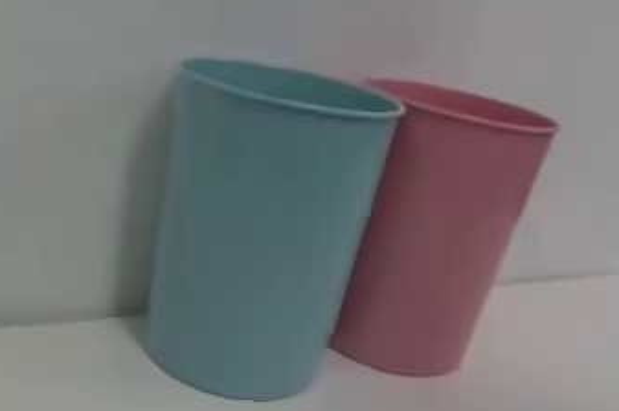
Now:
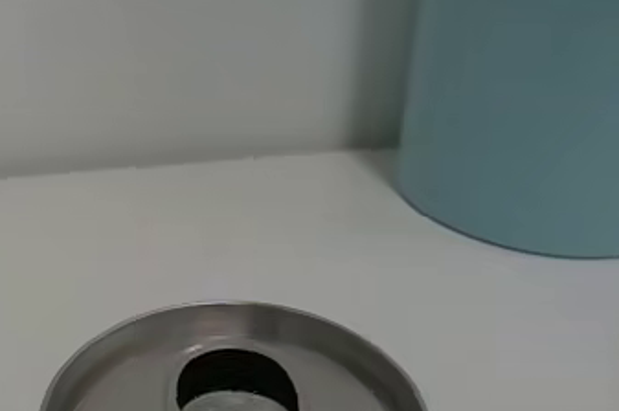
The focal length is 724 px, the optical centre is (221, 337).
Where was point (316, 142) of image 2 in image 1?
[91, 311]
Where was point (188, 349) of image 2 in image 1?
out of view
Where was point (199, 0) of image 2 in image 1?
[9, 223]
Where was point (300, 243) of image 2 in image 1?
[79, 391]
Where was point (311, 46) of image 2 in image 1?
[86, 251]
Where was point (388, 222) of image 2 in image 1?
[138, 374]
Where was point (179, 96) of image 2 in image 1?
out of view
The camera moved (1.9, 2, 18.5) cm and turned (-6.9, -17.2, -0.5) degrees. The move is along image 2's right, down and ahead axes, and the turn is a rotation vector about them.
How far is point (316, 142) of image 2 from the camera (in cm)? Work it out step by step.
Match in image 1: (91, 311)
Lens distortion: small
Corrected for the turn = (91, 311) rotated by (6.9, 17.2, 0.5) degrees = (311, 223)
Parallax in y = 223 - 142 = 81 px
Pixels from centre = 223 - 337 = -114 px
Depth = (focal length * move down - pixels from centre * move ahead) / parallax = (724 * 2 - (-114) * 18.5) / 81 = (1448 - (-2109)) / 81 = 3557 / 81 = 43.9 cm
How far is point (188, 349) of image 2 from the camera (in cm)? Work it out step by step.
Match in image 1: out of view, so can't triangulate
Depth by eye: about 11.3 cm
